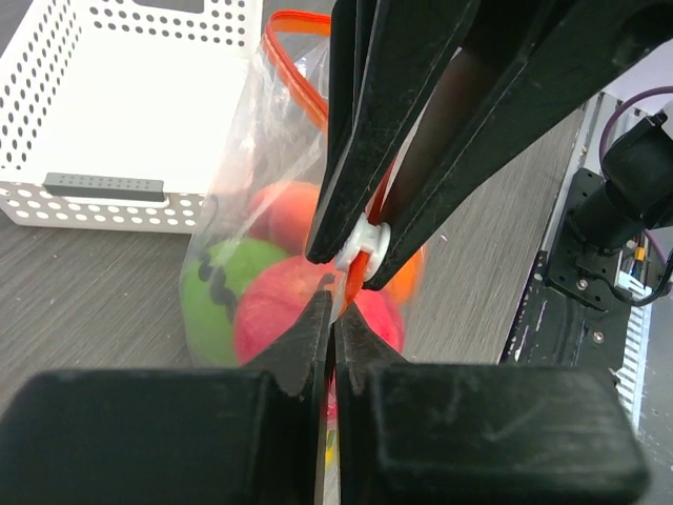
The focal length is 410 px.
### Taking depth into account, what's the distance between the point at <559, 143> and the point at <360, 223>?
Around 0.568 meters.

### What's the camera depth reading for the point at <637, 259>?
Roughly 0.473 meters from the viewpoint.

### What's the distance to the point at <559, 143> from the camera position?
Its depth is about 0.559 meters.

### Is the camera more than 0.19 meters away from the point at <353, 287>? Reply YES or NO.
NO.

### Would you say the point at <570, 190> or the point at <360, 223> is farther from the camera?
The point at <570, 190>, I'd say.

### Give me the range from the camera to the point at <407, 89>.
Roughly 0.078 meters.

